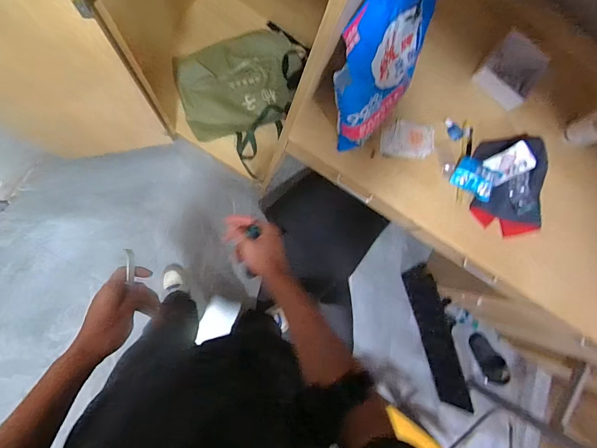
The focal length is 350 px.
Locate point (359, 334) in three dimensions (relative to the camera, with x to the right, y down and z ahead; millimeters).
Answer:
(249, 450, 1427)

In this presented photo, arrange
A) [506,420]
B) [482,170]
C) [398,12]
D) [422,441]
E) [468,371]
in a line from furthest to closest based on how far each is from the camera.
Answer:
[468,371]
[506,420]
[422,441]
[482,170]
[398,12]

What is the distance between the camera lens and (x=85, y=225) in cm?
131.5

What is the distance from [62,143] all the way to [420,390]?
1628 mm

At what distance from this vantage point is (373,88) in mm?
615

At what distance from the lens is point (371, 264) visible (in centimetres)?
144.4

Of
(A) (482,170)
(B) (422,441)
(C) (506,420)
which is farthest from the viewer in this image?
(C) (506,420)

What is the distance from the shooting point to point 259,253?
0.528 m

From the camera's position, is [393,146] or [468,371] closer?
[393,146]

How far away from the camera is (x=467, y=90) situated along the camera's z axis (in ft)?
2.607

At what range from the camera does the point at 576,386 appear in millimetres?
1096

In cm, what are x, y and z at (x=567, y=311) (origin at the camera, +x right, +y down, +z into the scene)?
(85.7, 27.7, 112.1)

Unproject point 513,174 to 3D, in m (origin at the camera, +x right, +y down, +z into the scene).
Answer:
(0.459, -0.106, 0.753)

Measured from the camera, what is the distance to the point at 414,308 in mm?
1447

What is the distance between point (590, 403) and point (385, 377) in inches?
24.44

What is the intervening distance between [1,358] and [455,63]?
1.716m

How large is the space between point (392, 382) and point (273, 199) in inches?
33.60

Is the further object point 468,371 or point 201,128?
point 468,371

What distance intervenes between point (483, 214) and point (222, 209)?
927 mm

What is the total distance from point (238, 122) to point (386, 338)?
1031mm

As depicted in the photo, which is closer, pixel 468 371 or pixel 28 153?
pixel 28 153

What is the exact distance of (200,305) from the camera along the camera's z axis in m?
1.367

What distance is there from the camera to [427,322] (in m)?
1.418
